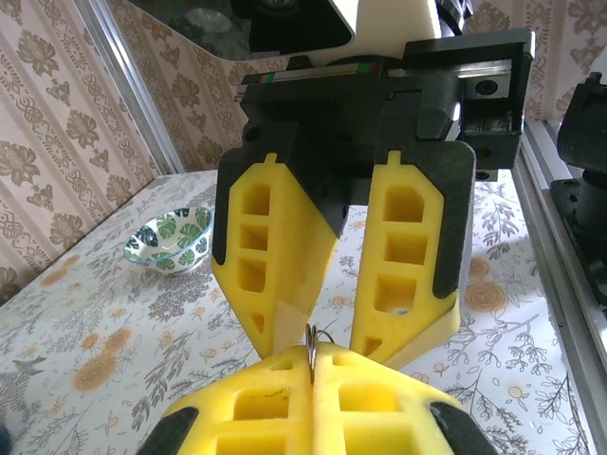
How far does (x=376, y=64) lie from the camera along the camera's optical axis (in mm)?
114

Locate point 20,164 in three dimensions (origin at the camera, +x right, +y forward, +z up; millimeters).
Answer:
(-462, 590, 103)

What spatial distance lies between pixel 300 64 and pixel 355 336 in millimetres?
91

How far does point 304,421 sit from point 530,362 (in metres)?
0.290

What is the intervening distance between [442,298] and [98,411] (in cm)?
37.3

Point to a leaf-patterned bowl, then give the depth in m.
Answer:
[171,239], 0.536 m

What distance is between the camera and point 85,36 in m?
0.705

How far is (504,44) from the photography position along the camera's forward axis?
0.320 feet

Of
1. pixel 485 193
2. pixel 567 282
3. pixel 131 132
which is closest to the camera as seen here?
pixel 567 282

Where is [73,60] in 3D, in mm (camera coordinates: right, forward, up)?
(-433, 679, 312)

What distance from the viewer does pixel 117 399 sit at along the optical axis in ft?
1.147

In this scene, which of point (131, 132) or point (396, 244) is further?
point (131, 132)

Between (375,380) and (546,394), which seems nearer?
(375,380)

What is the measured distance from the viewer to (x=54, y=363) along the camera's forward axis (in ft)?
1.353

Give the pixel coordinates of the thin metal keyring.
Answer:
(311, 341)

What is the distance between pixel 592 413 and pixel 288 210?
10.60 inches

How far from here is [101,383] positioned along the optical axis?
371 mm

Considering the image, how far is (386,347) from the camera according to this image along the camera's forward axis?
0.097 meters

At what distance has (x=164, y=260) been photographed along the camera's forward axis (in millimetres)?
447
